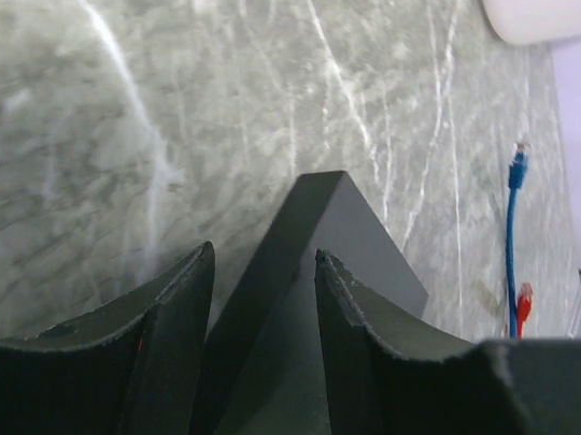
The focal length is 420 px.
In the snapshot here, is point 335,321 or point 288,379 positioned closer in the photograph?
point 335,321

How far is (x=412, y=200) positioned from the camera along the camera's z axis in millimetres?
271

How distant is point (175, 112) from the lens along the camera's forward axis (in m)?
0.145

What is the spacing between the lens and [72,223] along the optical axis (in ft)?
0.391

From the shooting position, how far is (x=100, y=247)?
4.93 inches

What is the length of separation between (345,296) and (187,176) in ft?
0.253

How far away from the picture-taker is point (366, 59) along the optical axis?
0.233 metres

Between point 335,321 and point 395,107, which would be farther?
point 395,107

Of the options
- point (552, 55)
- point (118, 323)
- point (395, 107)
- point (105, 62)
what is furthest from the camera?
point (552, 55)

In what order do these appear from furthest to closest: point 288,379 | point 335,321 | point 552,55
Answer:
point 552,55, point 288,379, point 335,321

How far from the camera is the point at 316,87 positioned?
0.202 metres

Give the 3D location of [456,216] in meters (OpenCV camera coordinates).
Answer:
(0.126, -0.001, 0.323)

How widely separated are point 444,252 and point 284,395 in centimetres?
19.8

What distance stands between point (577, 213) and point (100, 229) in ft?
2.502

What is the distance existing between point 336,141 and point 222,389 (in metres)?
0.129

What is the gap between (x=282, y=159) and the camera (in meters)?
0.183

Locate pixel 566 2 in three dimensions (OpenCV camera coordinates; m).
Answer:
(0.219, -0.171, 0.333)

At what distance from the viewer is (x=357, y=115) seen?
8.92 inches

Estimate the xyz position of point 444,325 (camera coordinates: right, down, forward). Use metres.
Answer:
(0.110, 0.078, 0.305)

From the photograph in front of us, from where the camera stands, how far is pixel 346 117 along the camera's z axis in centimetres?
22.0

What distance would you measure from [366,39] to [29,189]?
19.2 cm

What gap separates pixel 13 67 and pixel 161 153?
0.157ft

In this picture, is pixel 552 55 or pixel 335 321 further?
pixel 552 55
